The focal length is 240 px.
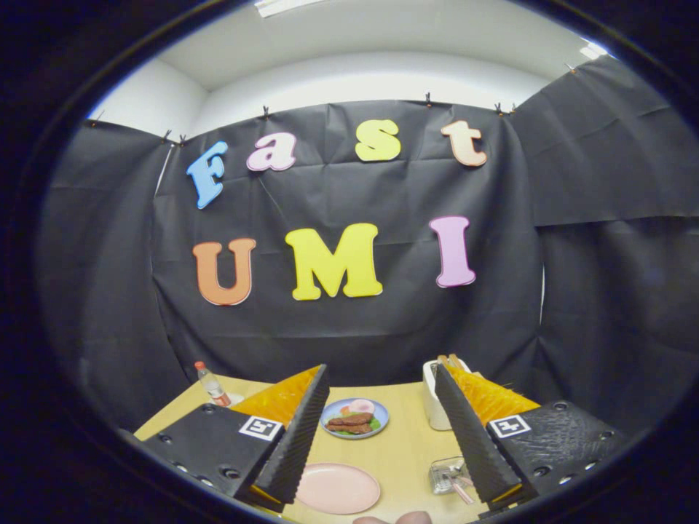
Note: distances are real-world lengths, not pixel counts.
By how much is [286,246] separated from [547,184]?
108.8 cm

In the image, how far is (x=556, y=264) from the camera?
0.642m

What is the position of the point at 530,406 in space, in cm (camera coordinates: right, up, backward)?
(7.8, -7.6, -6.0)

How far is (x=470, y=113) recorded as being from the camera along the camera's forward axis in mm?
806

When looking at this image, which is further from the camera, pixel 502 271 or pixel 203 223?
pixel 203 223

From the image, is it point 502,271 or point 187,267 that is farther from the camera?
point 187,267

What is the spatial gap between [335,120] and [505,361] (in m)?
1.432

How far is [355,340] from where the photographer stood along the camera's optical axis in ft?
2.752

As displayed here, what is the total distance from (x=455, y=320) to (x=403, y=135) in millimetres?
914

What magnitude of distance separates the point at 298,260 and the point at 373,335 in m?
0.427

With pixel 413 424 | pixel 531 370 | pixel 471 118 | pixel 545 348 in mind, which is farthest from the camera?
pixel 471 118

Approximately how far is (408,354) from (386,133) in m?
1.047

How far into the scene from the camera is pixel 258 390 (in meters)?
0.708

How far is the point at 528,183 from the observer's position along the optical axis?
0.741 metres

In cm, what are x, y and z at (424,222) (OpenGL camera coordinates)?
(28.1, 17.4, -84.4)

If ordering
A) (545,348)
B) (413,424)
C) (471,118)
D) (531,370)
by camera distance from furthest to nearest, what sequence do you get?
(471,118) > (531,370) > (545,348) > (413,424)

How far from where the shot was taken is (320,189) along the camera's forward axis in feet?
2.839

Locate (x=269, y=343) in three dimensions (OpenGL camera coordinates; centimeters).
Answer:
(-33.4, -37.4, -86.2)

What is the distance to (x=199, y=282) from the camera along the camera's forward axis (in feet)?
2.857

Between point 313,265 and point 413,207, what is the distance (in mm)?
453

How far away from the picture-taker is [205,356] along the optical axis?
2.841ft

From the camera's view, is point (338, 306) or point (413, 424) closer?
point (413, 424)

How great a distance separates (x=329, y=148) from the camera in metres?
0.864
